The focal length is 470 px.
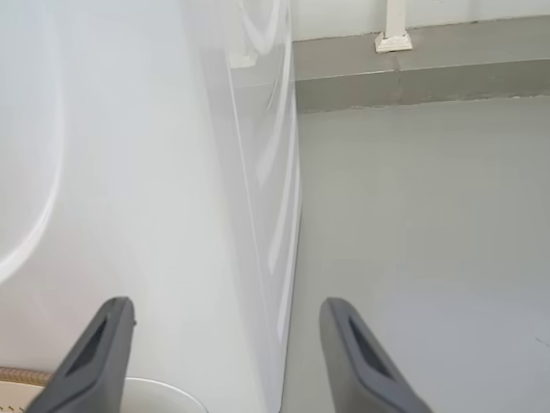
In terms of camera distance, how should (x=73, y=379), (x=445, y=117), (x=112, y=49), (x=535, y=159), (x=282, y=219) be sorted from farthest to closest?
(x=445, y=117) > (x=535, y=159) > (x=282, y=219) > (x=112, y=49) > (x=73, y=379)

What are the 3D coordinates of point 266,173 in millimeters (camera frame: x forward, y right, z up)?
(364, -7, 25)

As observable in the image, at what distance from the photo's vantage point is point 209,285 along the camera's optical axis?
0.917ft

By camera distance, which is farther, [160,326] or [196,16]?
[160,326]

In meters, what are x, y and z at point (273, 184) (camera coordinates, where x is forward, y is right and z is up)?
(0.397, -0.002, 0.018)

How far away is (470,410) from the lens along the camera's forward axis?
44.5cm

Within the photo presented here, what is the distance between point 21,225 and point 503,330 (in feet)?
1.553

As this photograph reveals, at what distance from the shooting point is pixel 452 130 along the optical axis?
819 millimetres

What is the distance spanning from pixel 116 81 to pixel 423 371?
1.367 ft

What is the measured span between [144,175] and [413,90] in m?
0.753

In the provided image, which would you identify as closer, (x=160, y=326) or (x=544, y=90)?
(x=160, y=326)

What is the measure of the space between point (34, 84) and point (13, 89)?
0.014 meters

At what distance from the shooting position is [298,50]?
988mm

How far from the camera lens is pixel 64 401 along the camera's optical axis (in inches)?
2.69

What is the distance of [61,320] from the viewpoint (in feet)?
1.048

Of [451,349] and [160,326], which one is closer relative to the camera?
[160,326]

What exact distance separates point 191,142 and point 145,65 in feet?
0.133

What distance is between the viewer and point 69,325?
0.323 m

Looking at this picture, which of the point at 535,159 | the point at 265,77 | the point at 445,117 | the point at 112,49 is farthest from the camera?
the point at 445,117

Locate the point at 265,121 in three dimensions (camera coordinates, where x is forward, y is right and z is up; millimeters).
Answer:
(359, -8, 63)

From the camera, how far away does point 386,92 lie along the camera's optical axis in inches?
35.36

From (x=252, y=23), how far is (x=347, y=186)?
0.449 metres

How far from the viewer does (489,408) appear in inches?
17.55
